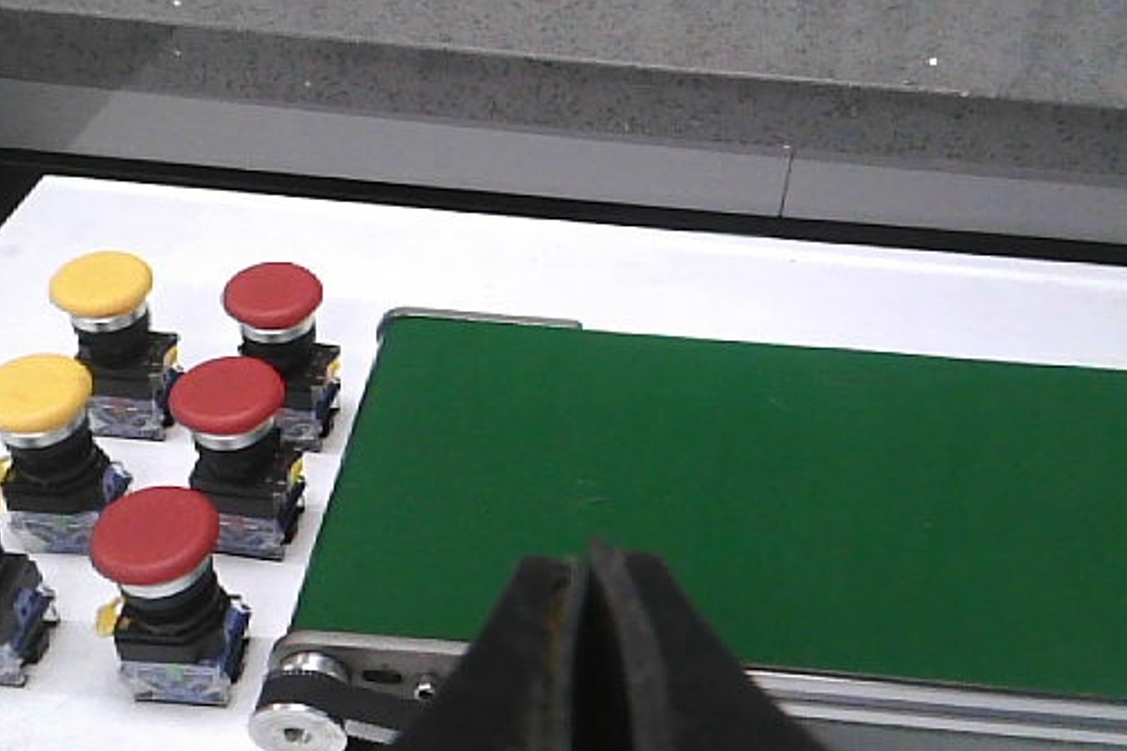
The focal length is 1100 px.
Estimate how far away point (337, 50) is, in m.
0.555
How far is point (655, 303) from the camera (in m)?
0.557
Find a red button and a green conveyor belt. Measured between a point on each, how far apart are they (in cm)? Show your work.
Red button: at (153, 536), depth: about 33.8 cm
Green conveyor belt: at (883, 514), depth: about 36.6 cm
Gap across the image: about 23.2 cm
Depth gap = 36.6 - 33.8 = 2.8 cm
Straight-line distance = sqrt(gap across the image^2 + depth gap^2) = sqrt(23.2^2 + 2.8^2) = 23.4 cm
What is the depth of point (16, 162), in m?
0.628
